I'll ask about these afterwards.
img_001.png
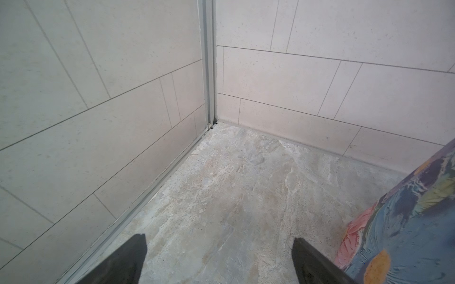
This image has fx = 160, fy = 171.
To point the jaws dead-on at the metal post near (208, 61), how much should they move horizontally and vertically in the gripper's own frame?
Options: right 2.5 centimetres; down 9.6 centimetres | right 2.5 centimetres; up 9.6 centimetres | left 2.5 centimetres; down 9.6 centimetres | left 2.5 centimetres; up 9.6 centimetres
left 2.5 centimetres; up 9.6 centimetres

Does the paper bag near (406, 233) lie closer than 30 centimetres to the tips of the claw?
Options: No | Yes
Yes

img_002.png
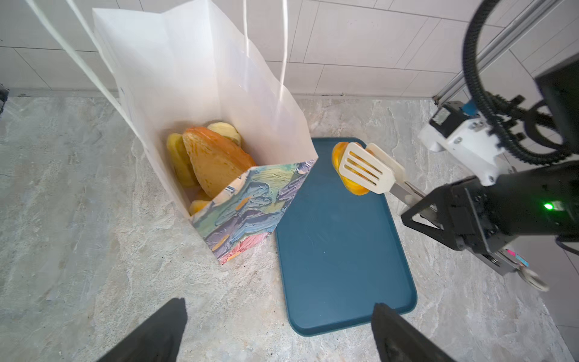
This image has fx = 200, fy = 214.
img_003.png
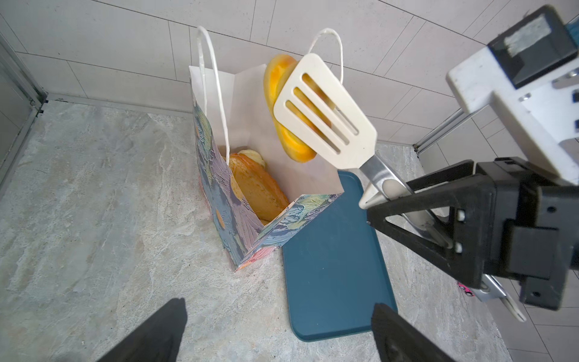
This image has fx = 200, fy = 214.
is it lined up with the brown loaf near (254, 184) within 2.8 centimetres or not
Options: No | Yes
No

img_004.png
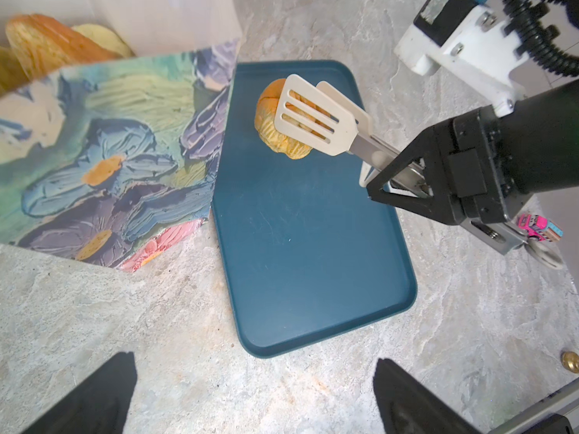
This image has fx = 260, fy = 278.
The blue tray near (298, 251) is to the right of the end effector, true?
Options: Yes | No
Yes

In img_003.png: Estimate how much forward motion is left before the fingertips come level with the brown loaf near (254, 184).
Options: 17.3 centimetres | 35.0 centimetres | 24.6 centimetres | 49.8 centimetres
24.6 centimetres

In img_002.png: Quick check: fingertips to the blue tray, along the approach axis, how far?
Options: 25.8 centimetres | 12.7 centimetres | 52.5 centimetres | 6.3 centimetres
25.8 centimetres

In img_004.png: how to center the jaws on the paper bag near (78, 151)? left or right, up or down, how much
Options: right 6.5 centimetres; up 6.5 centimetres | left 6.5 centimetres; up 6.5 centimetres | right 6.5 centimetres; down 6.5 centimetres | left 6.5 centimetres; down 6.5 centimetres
left 6.5 centimetres; up 6.5 centimetres

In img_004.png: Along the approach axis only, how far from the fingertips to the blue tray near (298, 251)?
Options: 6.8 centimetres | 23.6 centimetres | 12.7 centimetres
23.6 centimetres

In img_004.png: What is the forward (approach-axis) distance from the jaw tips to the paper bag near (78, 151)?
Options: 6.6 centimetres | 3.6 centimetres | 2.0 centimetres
3.6 centimetres

